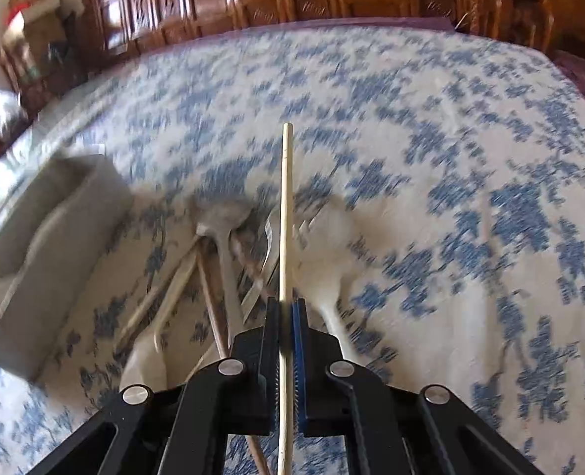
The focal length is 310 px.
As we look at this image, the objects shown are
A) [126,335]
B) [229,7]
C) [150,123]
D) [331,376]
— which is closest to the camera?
[331,376]

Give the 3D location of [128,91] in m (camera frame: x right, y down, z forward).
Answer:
(-0.332, -0.295, 0.503)

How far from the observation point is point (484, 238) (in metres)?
0.165

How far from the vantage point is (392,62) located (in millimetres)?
346

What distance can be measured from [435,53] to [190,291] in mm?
447

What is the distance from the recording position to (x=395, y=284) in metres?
0.161

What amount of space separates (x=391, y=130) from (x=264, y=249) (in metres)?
0.156

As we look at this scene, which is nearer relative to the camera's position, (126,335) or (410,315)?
(410,315)

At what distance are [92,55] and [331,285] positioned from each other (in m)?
2.170

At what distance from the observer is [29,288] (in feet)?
0.503

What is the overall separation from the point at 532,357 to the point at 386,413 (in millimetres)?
118

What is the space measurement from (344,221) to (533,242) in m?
0.131

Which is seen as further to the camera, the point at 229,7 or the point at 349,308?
the point at 229,7

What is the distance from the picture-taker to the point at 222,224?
0.210 metres

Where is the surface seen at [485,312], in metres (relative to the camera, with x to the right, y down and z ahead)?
(0.105, 0.041, 0.138)

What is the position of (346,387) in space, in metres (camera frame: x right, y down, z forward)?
(0.015, 0.040, 0.074)

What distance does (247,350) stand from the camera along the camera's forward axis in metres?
0.091

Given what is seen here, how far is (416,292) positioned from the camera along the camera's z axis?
0.509 ft

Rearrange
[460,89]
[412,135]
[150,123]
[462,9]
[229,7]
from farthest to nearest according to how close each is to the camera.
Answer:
1. [229,7]
2. [462,9]
3. [150,123]
4. [460,89]
5. [412,135]

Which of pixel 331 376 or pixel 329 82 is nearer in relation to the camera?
pixel 331 376

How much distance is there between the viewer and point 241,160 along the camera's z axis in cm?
25.8

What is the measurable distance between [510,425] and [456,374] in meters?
0.043

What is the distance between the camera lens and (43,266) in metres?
0.166
